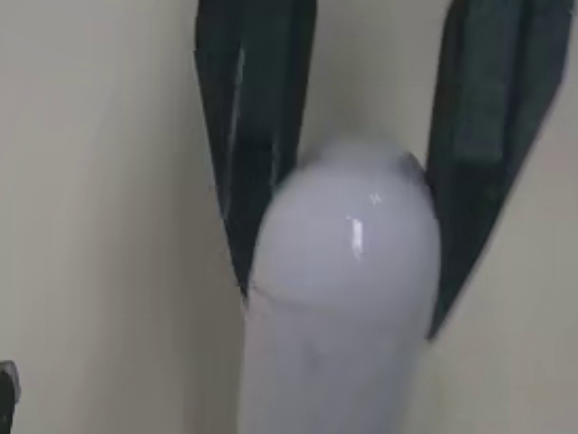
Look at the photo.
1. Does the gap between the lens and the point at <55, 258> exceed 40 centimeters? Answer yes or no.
no
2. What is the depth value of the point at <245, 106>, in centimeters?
~10.3 centimeters
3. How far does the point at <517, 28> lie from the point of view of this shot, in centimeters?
~10.3 centimeters
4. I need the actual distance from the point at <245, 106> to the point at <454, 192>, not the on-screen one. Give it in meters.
~0.027 meters
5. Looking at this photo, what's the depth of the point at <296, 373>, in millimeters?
~83 millimeters
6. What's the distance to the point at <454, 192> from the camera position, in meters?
~0.097 meters
